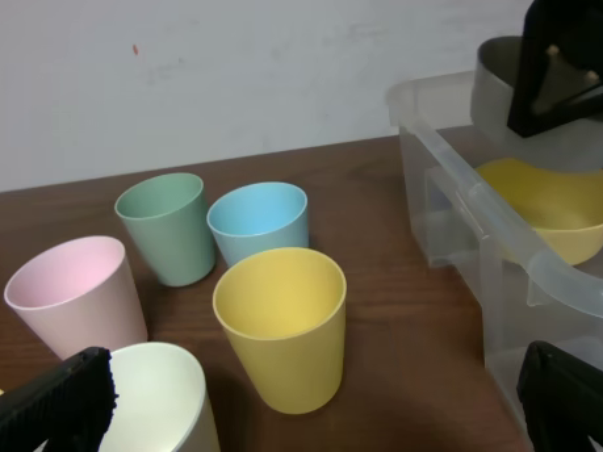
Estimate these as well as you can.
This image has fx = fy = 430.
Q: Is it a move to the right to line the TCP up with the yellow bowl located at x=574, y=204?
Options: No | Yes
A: Yes
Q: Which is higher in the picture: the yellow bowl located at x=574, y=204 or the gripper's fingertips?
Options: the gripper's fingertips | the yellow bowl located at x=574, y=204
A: the yellow bowl located at x=574, y=204
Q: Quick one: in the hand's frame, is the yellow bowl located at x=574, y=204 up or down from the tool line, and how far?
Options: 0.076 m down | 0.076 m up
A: 0.076 m down
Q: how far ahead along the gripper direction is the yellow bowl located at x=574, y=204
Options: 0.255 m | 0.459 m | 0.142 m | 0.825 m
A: 0.255 m
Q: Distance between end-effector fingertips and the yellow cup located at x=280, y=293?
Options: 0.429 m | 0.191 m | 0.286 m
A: 0.191 m
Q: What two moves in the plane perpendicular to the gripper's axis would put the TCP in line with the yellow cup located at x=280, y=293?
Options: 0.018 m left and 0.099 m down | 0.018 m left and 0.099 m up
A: 0.018 m left and 0.099 m down
